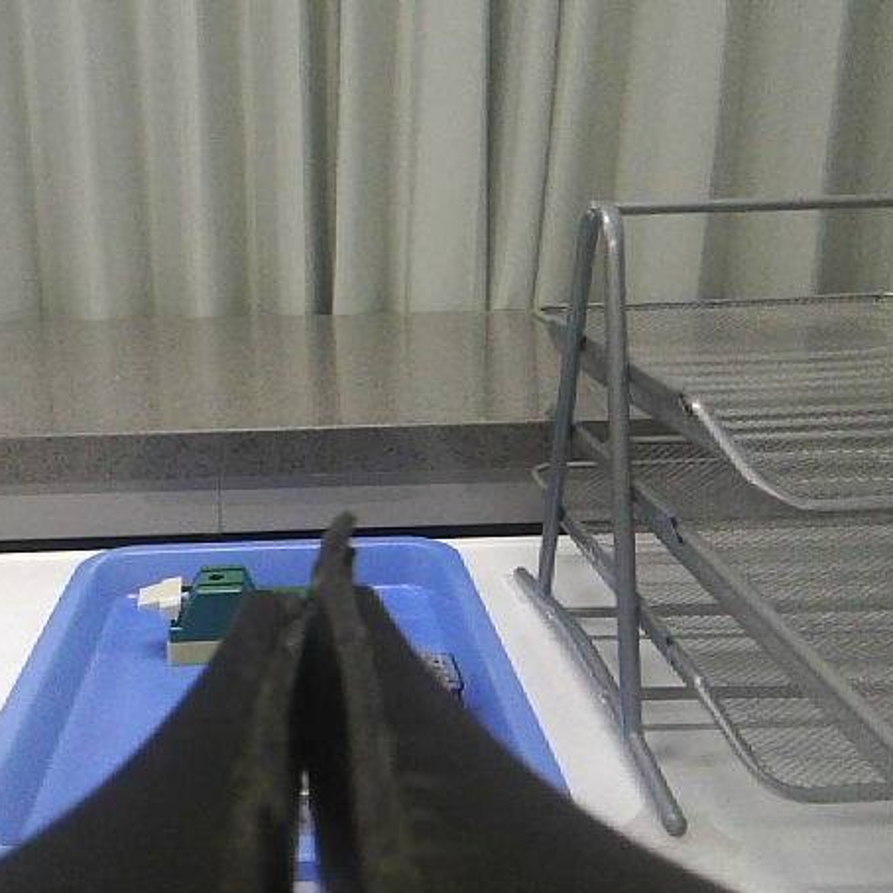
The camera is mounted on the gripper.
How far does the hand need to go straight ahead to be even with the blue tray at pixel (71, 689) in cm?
About 35.2 centimetres
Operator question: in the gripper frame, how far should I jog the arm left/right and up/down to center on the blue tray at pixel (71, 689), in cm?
12.3 centimetres to the left / 24.4 centimetres down
